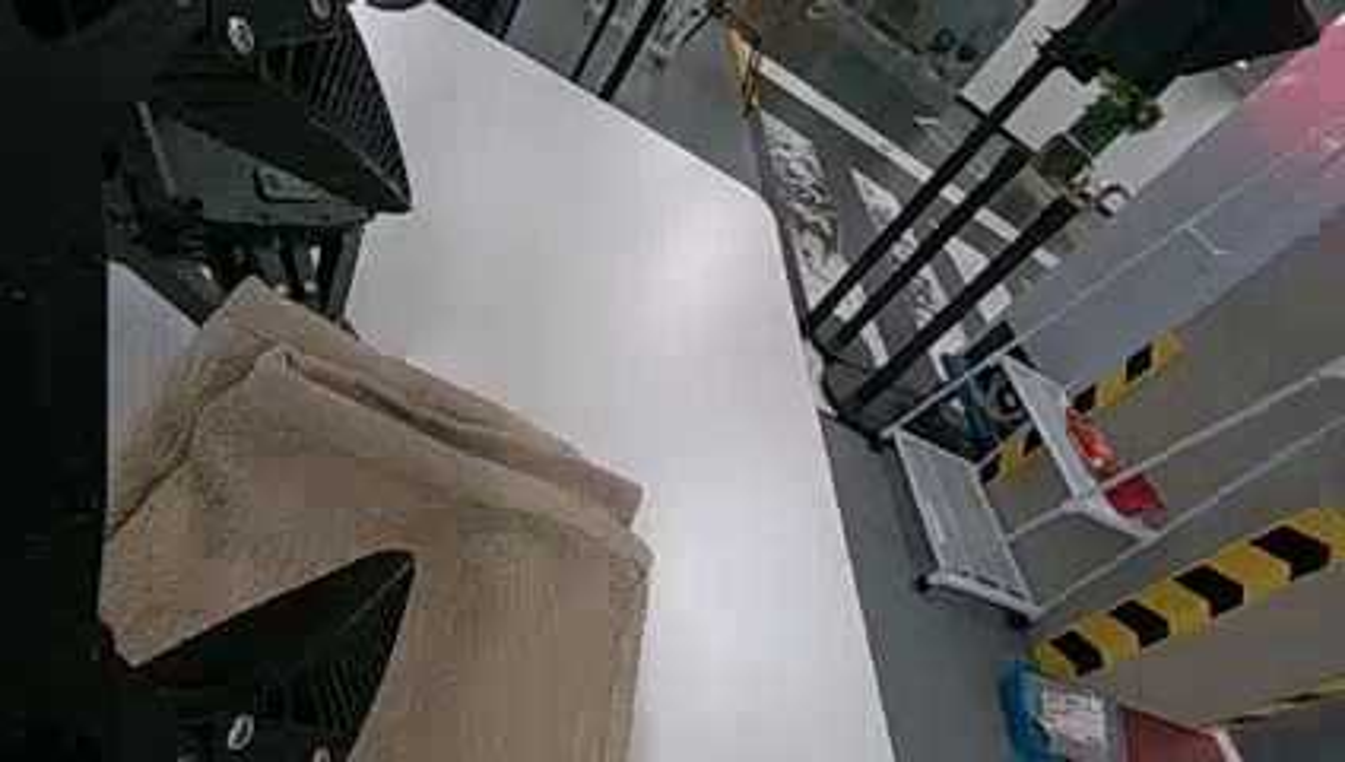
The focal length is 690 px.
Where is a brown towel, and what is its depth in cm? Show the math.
Pixel: (309, 455)
Endpoints: (129, 438), (632, 694)
Size in the image = √((632 − 129)² + (694 − 438)²) = 564 px
True size ≈ 21.2 cm
Distance from the camera = focal length × true size ÷ size in the image = 690 × 21.2 ÷ 564 = 25.9 cm
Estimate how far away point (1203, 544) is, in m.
1.676
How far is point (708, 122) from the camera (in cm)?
347.0
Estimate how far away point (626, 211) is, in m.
0.589
